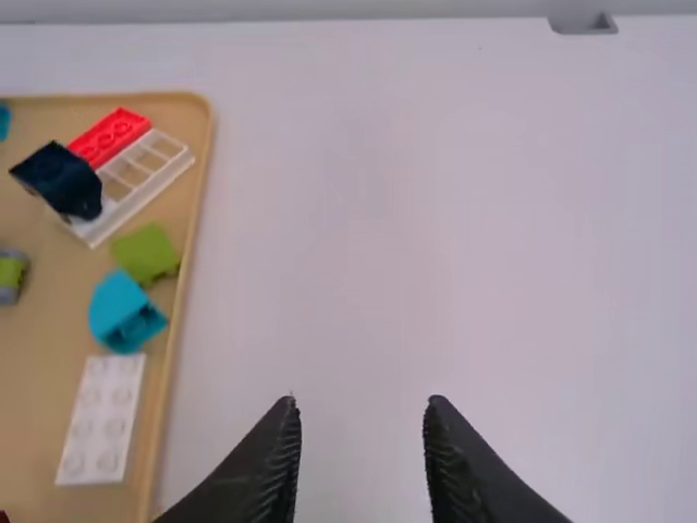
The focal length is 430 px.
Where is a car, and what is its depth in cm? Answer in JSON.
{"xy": [13, 260], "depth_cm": 25.3}
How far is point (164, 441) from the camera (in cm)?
21.9
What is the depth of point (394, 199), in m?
0.30
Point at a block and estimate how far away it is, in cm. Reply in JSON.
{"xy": [146, 255], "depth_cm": 25.2}
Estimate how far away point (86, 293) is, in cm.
26.0
